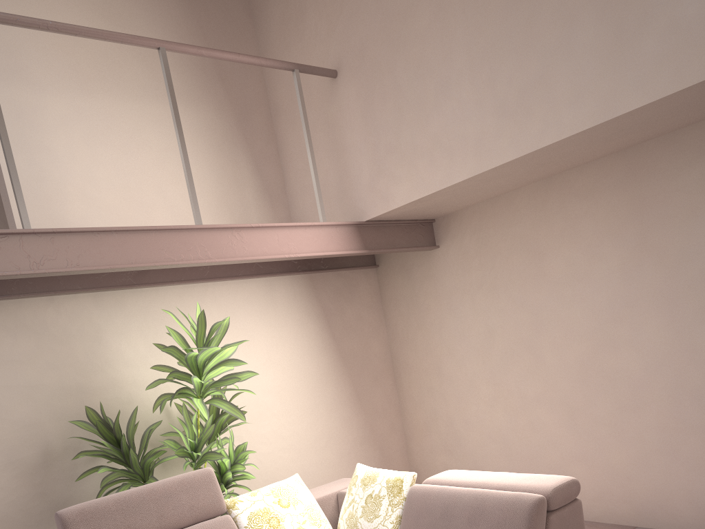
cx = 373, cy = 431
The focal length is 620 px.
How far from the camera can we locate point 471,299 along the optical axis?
178 inches

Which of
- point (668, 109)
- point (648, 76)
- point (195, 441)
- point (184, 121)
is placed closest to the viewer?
point (648, 76)

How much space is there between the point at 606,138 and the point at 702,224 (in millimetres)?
685

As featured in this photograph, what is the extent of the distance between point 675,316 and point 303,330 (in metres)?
2.55

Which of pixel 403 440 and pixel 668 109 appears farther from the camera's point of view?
pixel 403 440

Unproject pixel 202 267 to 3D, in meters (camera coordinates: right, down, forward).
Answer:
(-1.15, -1.10, 4.20)

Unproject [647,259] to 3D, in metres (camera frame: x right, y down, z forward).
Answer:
(1.55, -0.97, 3.53)

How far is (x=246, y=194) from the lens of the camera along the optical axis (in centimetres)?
454

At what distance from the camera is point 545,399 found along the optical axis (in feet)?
13.9

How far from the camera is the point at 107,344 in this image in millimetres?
3820

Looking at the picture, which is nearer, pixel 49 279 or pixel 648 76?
pixel 648 76

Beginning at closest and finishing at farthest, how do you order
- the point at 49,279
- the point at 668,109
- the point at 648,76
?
the point at 648,76
the point at 668,109
the point at 49,279

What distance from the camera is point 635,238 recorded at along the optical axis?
355cm

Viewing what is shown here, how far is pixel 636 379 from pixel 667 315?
420 millimetres

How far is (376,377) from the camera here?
17.1 ft

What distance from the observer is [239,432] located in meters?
4.39

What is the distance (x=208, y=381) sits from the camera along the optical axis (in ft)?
12.5

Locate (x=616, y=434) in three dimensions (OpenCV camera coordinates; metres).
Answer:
(1.52, 0.02, 3.92)

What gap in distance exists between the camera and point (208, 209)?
14.3ft

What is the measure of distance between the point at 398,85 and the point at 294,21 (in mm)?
1150

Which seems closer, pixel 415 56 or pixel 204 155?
pixel 415 56

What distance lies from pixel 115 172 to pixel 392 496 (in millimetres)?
2723

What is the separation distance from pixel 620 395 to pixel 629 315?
484 millimetres
